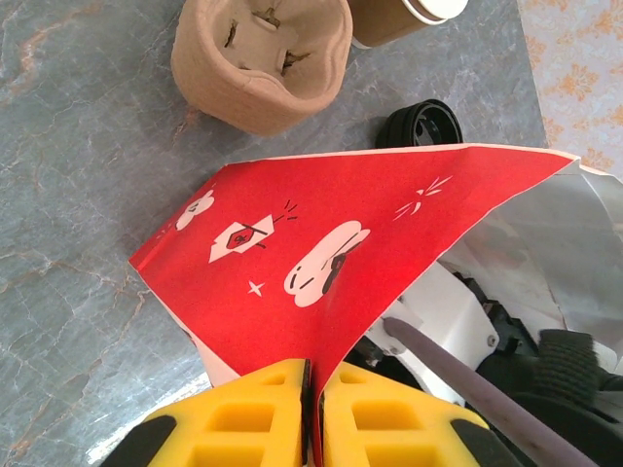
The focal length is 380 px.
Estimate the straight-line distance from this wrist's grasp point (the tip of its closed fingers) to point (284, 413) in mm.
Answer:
30

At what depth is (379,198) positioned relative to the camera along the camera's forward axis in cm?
13.6

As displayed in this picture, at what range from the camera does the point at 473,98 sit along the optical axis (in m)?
0.526

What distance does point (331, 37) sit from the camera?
0.872ft

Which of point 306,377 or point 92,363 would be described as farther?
point 92,363

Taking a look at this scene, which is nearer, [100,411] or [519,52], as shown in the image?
[100,411]

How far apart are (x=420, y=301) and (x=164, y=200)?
8.63 inches

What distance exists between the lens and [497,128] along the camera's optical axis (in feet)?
1.828

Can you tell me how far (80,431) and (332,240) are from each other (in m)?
0.266

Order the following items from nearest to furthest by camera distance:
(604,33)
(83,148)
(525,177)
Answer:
(525,177)
(83,148)
(604,33)

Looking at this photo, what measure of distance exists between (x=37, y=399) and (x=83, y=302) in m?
0.071

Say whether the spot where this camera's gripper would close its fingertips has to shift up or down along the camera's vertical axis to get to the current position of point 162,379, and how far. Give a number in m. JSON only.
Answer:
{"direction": "down", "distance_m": 0.083}

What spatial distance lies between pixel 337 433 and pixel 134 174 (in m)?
0.285

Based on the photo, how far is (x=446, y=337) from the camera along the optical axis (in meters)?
0.182

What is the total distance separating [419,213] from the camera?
0.112 meters

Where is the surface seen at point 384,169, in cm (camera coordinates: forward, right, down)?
(14.6, 2.9, -2.5)

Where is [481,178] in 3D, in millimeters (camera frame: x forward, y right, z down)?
(105, 48, -15)

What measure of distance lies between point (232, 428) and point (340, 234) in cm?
7.9

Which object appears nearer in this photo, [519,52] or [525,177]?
[525,177]

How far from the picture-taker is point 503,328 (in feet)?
0.680

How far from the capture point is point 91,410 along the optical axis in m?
0.282

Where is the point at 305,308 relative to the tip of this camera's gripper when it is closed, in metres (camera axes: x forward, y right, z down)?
(0.028, -0.002, -0.011)

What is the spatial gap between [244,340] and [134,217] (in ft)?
0.676

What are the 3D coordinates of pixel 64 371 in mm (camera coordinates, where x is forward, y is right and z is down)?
(272, -174, 98)

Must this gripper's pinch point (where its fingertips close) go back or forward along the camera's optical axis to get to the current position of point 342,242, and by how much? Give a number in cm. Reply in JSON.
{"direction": "forward", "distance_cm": 3.9}

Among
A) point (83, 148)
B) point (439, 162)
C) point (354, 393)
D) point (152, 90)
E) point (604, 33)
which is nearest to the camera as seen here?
point (354, 393)

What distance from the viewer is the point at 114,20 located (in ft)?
0.942
